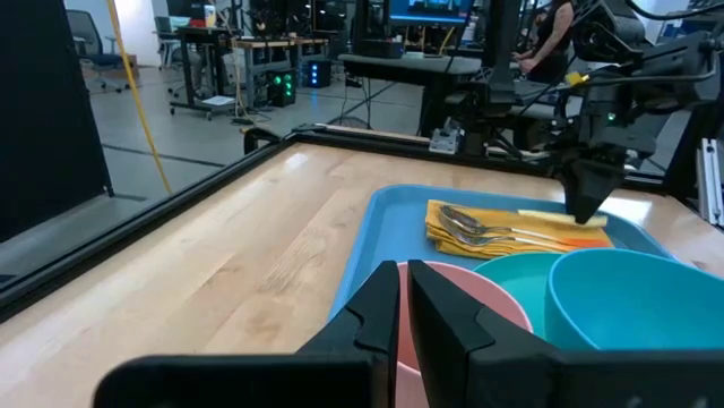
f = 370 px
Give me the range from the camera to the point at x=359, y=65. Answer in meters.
1.216 meters
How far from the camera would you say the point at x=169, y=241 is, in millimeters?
409 millimeters
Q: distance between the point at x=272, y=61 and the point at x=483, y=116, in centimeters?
355.1 centimeters
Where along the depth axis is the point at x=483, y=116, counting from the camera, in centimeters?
68.2 centimeters
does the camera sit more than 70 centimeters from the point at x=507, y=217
no
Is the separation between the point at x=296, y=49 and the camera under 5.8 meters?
yes
